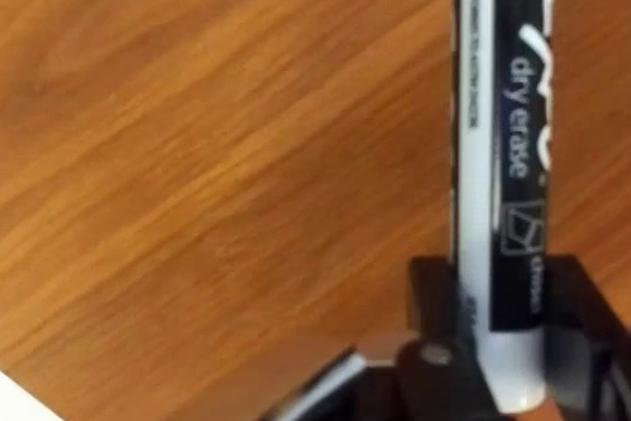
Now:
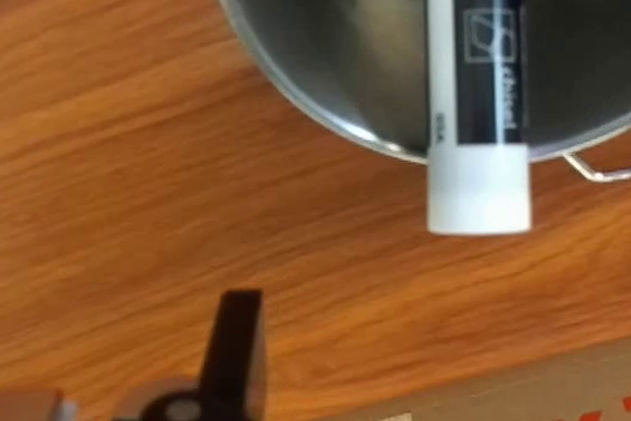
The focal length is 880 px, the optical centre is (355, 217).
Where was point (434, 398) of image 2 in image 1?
out of view
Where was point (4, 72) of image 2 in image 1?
out of view
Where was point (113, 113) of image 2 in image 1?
hidden
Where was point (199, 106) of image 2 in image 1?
out of view
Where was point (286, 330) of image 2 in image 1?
out of view
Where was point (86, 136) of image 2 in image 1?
hidden
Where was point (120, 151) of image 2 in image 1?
hidden
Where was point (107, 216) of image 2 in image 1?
hidden
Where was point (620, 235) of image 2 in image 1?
out of view
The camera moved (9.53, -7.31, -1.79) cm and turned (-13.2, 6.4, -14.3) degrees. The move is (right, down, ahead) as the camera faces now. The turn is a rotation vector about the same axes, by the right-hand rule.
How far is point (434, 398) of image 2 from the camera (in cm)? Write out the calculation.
Match in image 1: out of view, so can't triangulate
Estimated depth ~ 32.5 cm
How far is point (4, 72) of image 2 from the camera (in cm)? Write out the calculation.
Match in image 1: out of view, so can't triangulate
Estimated depth ~ 22.9 cm
